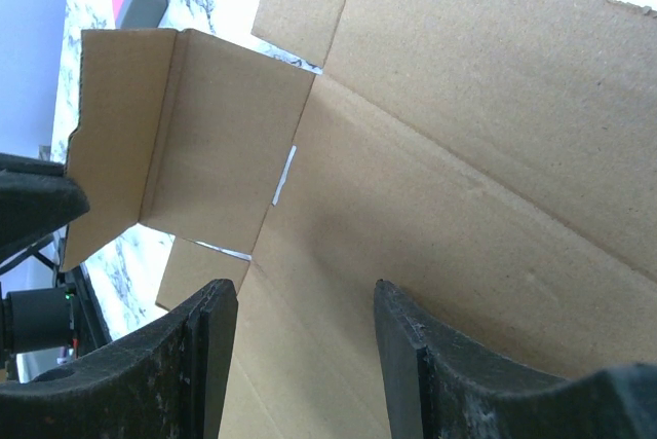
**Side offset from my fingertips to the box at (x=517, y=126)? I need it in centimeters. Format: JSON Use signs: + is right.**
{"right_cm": 5.8}

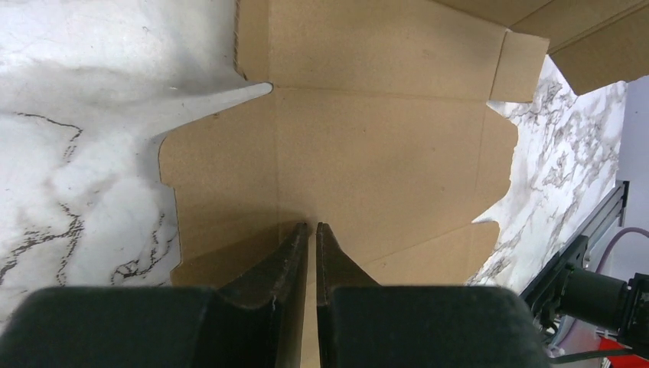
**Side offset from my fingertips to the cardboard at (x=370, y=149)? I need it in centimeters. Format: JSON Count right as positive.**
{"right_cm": 3.0}

